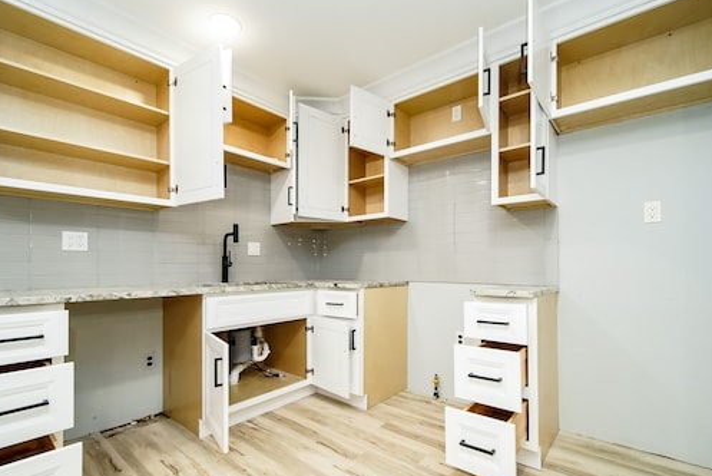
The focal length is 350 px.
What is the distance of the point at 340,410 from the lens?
2326mm

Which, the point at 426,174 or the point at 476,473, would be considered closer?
the point at 476,473

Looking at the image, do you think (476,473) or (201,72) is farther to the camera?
(201,72)

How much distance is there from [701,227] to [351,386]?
209 centimetres

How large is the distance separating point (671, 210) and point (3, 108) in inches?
133

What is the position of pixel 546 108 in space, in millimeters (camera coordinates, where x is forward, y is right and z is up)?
(1919, 998, 670)

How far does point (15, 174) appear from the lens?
5.98 ft

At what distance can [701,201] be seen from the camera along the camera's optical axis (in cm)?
173

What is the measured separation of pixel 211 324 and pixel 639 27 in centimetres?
271

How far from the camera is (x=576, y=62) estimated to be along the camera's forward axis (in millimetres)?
2150

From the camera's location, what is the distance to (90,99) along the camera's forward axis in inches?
78.8

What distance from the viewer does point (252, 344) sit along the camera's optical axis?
2635mm

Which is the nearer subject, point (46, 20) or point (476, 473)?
point (476, 473)

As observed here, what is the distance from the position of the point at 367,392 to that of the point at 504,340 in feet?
3.51

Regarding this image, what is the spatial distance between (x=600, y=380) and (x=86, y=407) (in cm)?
290

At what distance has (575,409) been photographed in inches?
77.9

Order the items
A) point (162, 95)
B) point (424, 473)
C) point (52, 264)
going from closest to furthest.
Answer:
point (424, 473) < point (52, 264) < point (162, 95)

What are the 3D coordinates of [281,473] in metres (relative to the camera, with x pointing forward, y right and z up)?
(1.59, -0.35, -1.12)

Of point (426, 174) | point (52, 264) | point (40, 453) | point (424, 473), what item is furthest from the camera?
point (426, 174)

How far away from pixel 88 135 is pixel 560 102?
276cm

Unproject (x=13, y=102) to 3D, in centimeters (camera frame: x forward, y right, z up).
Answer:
(185, -173, 68)

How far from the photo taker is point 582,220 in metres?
2.05

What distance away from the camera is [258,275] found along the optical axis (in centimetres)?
287
